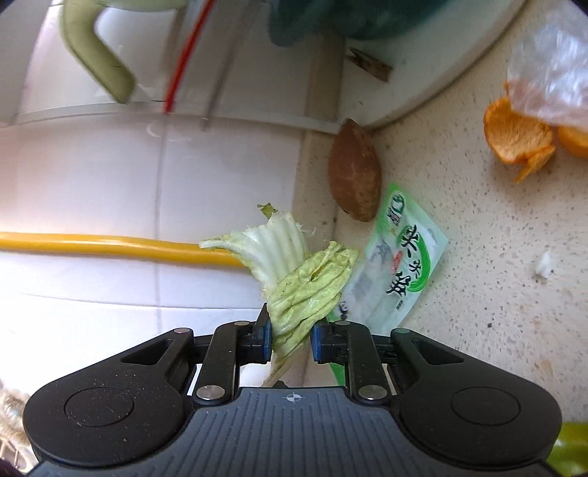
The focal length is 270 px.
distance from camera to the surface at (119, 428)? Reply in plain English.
The surface at (119, 428) lies at roughly 3.8 cm from the camera.
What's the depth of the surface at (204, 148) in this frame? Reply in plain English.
From the lens, the surface at (204, 148) is about 22.3 cm away.
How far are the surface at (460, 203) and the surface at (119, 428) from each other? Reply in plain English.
In the real scene, the surface at (460, 203) and the surface at (119, 428) are separated by 17.0 cm, point to point.
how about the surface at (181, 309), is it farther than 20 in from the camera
no
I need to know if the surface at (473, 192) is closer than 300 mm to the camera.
yes
